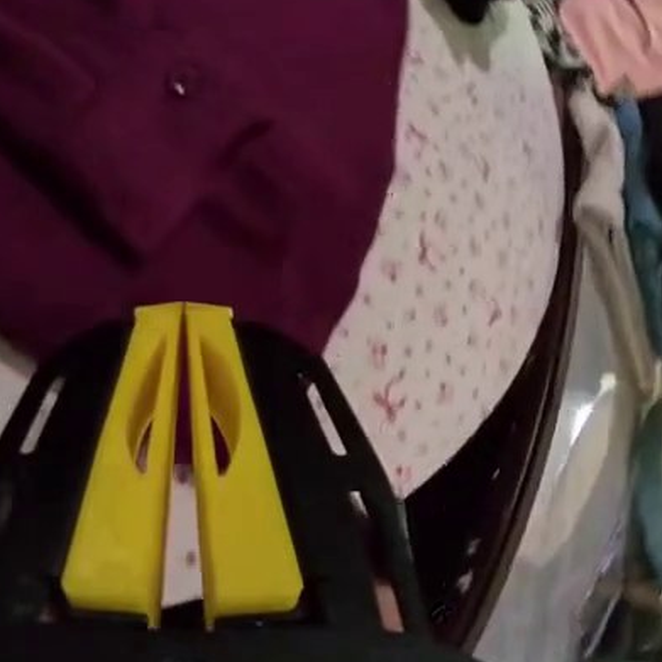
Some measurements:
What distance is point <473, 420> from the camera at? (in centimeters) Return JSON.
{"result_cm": 37.8}

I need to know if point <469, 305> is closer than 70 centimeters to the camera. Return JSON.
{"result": true}

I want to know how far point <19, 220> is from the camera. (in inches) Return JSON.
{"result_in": 6.1}

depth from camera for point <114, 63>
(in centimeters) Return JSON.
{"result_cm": 17.8}

